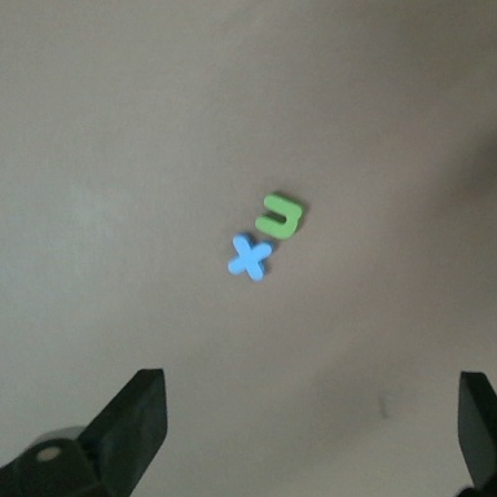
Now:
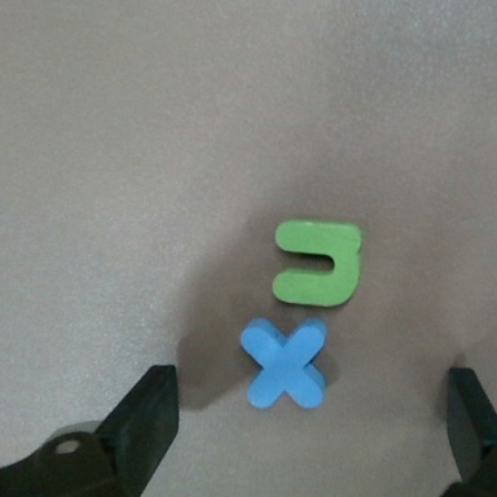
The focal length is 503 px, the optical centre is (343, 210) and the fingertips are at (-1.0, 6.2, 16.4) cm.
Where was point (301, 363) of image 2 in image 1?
[257, 259]
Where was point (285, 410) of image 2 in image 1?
[244, 279]
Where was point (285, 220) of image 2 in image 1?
[269, 194]
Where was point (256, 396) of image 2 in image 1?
[232, 268]
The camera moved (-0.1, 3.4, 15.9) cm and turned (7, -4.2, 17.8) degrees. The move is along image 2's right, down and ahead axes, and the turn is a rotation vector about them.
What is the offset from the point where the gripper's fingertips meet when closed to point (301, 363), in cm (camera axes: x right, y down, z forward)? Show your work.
Match in image 1: (257, 259)
Lens distortion: small
Without the rotation = (257, 259) rotated by (-7, 4.2, -17.8) degrees = (321, 339)
Parallax in y = 339 - 363 = -24 px
Pixels from centre = 339 - 210 = 129 px
Depth = (focal length * move down - pixels from centre * move ahead) / parallax = (503 * 3.4 - 129 * 15.9) / (-24) = (1710.2 - 2051.1) / (-24) = -340.9 / (-24) = 14.2 cm
Right of the camera = (x - centre x) * depth / focal length = (301 - 343) * 14.2 / 503 = -1.2 cm
Down from the camera = (y - centre y) * depth / focal length = (363 - 210) * 14.2 / 503 = 4.3 cm
From the fingertips = (right, down, depth) - fingertips = (-1.2, 4.3, 14.2) - (-1.0, 6.2, 16.4) = (-0.2, -1.9, -2.2) cm
Between the fingers? no
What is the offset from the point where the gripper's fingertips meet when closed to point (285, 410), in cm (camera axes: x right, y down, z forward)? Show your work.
Match in image 1: (244, 279)
Lens distortion: small
Without the rotation = (244, 279) rotated by (-7, 4.2, -17.8) degrees = (315, 363)
Parallax in y = 363 - 410 = -47 px
Pixels from centre = 363 - 210 = 153 px
Depth = (focal length * move down - pixels from centre * move ahead) / parallax = (503 * 3.4 - 153 * 15.9) / (-47) = (1710.2 - 2432.7) / (-47) = -722.5 / (-47) = 15.4 cm
Right of the camera = (x - centre x) * depth / focal length = (285 - 343) * 15.4 / 503 = -1.8 cm
Down from the camera = (y - centre y) * depth / focal length = (410 - 210) * 15.4 / 503 = 6.1 cm
From the fingertips = (right, down, depth) - fingertips = (-1.8, 6.1, 15.4) - (-1.0, 6.2, 16.4) = (-0.8, -0.1, -1.0) cm
Between the fingers? yes
